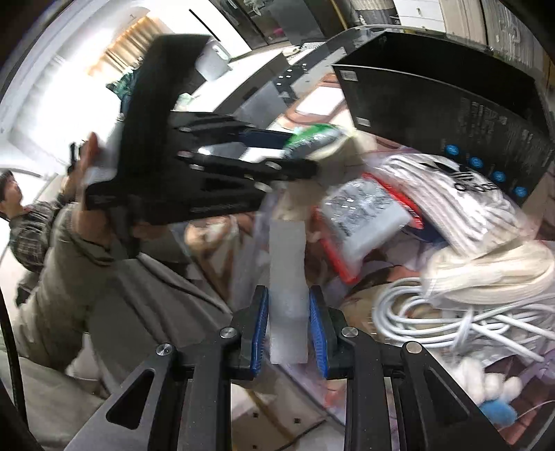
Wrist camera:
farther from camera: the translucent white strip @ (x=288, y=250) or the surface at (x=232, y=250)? surface at (x=232, y=250)
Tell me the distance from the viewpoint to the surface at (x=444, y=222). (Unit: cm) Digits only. 8.8
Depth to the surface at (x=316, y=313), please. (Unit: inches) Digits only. 3.8
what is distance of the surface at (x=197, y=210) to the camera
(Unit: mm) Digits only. 110
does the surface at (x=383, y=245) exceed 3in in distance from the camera yes
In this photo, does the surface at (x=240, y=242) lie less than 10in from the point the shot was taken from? yes
